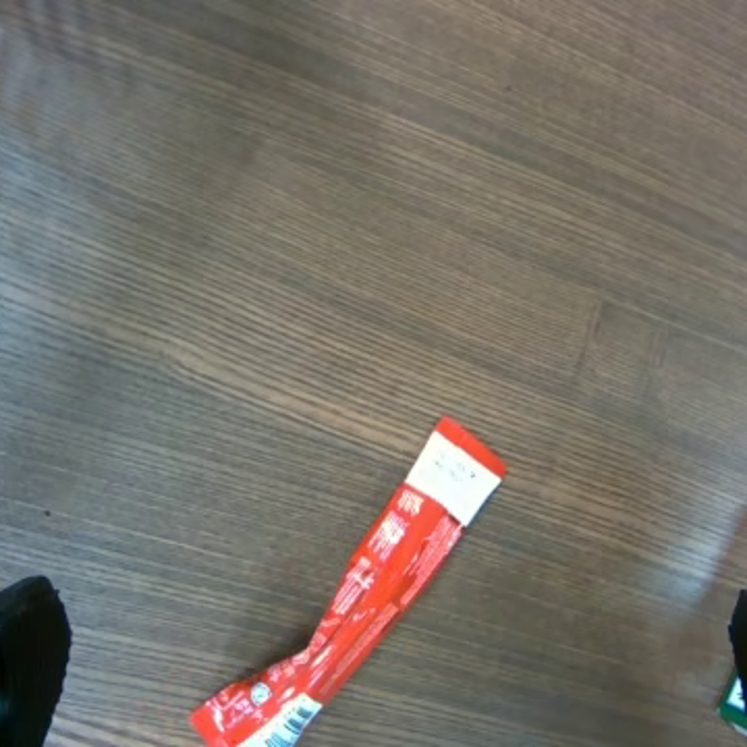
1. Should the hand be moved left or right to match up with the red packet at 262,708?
Left.
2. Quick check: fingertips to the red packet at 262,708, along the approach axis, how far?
9.2 centimeters.
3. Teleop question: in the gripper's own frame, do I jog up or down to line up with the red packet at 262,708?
Down.
